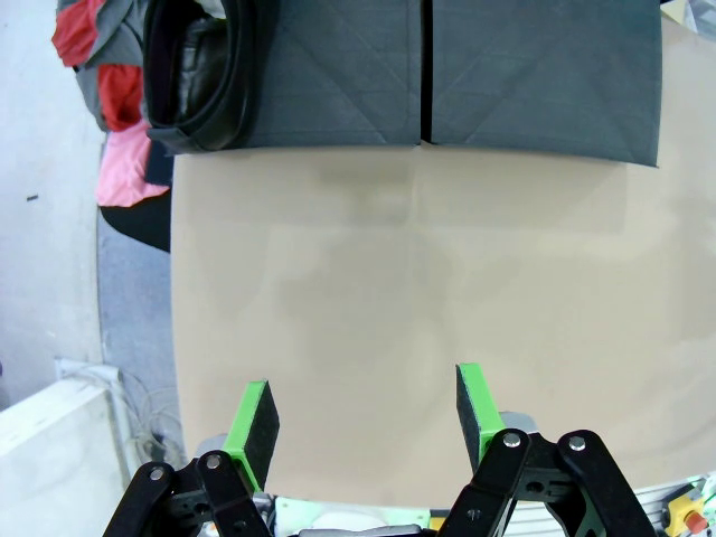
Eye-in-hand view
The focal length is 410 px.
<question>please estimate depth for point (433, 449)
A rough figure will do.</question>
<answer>approx. 16 in</answer>
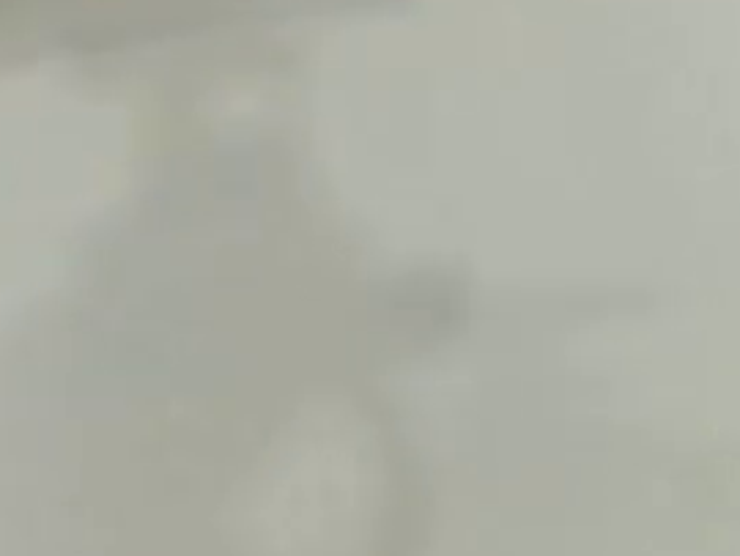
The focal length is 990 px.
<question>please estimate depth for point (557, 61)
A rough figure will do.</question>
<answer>approx. 16 in</answer>
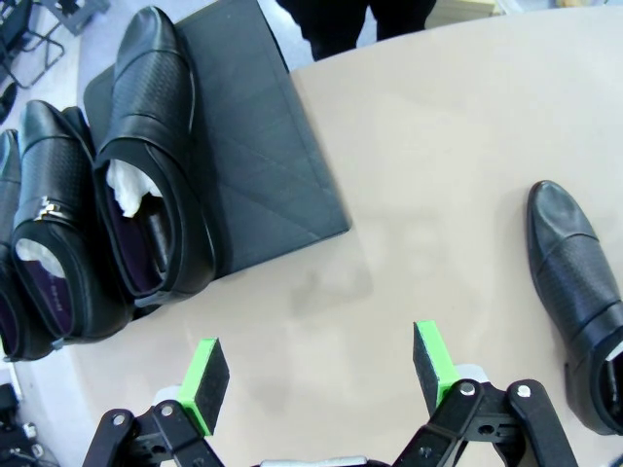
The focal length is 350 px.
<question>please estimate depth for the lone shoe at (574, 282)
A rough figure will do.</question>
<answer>approx. 10 in</answer>
